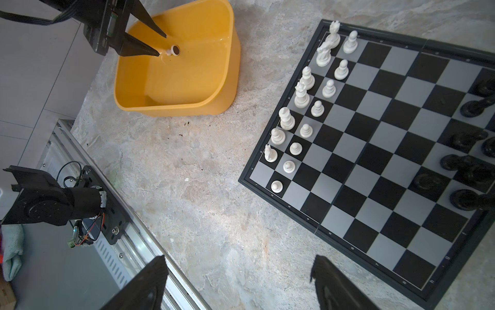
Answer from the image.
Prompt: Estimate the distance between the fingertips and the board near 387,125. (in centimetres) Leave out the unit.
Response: 23.3

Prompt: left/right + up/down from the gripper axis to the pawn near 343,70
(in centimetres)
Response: 13.6 right; 9.1 up

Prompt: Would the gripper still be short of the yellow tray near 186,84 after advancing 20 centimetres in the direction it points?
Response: yes

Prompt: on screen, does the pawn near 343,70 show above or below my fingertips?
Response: above

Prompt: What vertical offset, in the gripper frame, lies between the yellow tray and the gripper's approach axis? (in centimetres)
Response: 6.9 up

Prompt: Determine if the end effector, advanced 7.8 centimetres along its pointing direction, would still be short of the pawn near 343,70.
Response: yes

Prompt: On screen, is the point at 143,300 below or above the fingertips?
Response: below

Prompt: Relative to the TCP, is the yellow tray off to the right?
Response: no

